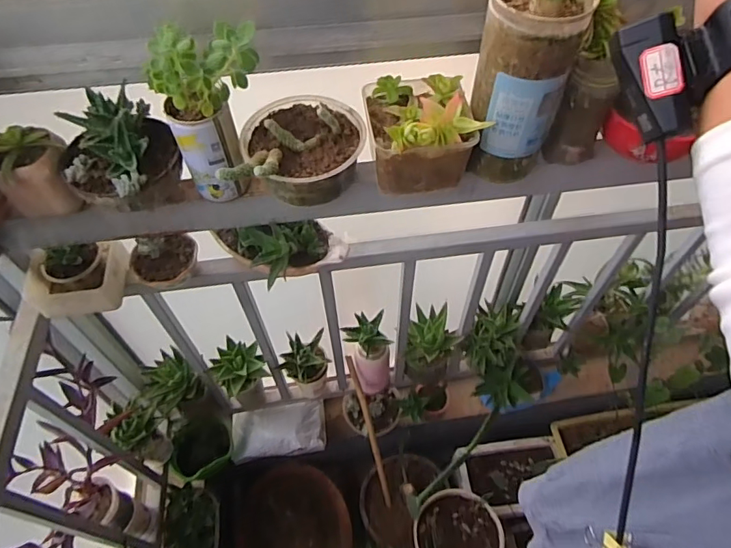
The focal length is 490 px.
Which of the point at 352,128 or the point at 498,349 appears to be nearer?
the point at 352,128

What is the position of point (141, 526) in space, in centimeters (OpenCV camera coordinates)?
(-40.5, 45.9, 90.2)

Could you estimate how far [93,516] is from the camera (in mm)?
809

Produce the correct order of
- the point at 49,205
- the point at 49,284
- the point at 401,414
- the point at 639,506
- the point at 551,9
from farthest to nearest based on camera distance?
the point at 401,414
the point at 49,284
the point at 49,205
the point at 551,9
the point at 639,506

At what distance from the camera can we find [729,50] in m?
0.26

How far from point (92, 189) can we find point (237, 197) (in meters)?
0.15

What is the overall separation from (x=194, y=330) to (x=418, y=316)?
0.45 metres

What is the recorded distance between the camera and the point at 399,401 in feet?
3.75

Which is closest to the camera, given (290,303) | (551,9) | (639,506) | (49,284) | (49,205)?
(639,506)

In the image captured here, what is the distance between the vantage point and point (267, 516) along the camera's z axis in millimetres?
1078

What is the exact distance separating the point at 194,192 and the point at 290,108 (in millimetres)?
156

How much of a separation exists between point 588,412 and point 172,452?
100.6 cm

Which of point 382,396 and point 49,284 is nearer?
point 49,284

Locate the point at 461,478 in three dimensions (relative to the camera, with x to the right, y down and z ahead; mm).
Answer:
(240, 511, 1212)

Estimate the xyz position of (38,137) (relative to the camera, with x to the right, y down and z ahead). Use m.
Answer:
(-0.340, -0.143, 0.522)

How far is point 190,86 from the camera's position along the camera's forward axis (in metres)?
0.46

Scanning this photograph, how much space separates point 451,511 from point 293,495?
1.282 feet

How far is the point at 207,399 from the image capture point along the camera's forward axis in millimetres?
1050

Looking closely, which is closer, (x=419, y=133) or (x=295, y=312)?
(x=419, y=133)

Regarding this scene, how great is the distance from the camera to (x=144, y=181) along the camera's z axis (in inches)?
20.67

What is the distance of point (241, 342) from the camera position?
0.98 meters

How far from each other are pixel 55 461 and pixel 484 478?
0.93 m

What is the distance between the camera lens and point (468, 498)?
42.59 inches
